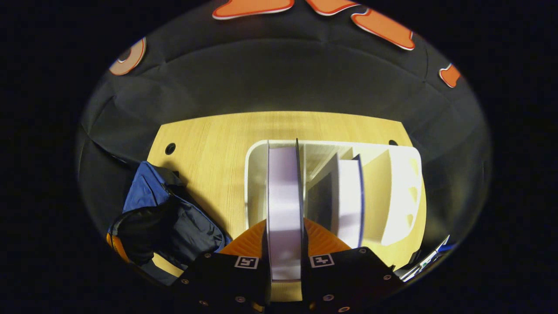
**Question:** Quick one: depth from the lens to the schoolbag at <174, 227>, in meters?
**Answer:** 0.274

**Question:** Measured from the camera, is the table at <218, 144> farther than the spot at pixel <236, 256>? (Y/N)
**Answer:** Y.

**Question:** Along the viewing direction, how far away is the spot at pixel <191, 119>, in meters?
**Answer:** 0.446

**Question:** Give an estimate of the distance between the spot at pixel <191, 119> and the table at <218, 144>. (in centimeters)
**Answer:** 19.8

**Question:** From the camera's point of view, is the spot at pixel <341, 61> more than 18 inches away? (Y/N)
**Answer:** N.

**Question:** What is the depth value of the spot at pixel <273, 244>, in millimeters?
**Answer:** 102

